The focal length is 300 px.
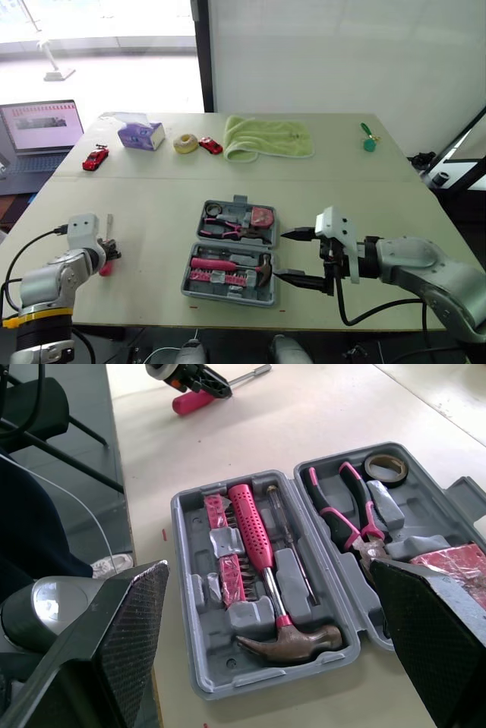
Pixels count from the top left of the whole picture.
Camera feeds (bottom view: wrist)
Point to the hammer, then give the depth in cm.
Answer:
(253, 542), 26.1 cm

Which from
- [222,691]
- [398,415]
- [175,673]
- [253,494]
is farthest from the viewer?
[398,415]

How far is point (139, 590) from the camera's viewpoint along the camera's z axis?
3.06 inches

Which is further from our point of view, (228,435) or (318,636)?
(228,435)

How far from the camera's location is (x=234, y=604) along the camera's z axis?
9.05 inches

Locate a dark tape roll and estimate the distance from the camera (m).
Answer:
(385,479), 0.297 m

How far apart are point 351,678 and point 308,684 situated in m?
0.030

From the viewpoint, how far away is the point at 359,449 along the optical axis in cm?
31.5

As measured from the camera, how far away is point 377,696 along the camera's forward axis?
7.95 inches

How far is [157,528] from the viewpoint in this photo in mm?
308

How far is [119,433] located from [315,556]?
33.0 cm

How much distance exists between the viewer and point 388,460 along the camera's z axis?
1.022 ft

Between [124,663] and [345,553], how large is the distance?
0.214 m

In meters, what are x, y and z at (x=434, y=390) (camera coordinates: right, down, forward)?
(0.246, -0.210, 0.395)

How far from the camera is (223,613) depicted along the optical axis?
0.772 feet

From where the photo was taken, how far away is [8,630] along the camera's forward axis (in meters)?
0.319

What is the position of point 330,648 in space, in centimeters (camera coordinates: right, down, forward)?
(5.8, 7.0, 21.1)

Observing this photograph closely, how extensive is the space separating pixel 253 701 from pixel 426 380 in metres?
0.461

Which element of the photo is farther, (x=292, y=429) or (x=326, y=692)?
(x=292, y=429)
